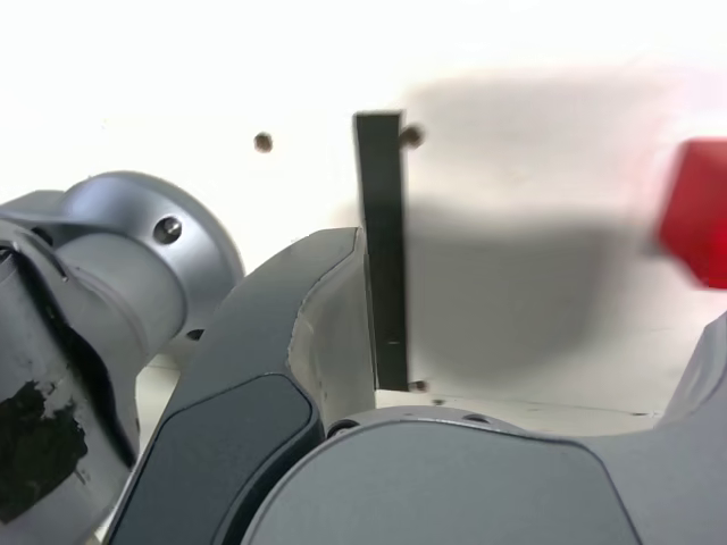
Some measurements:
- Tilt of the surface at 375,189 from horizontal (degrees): 0
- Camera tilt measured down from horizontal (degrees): 58
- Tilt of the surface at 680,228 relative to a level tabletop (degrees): 87
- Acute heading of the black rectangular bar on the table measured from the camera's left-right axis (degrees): 86
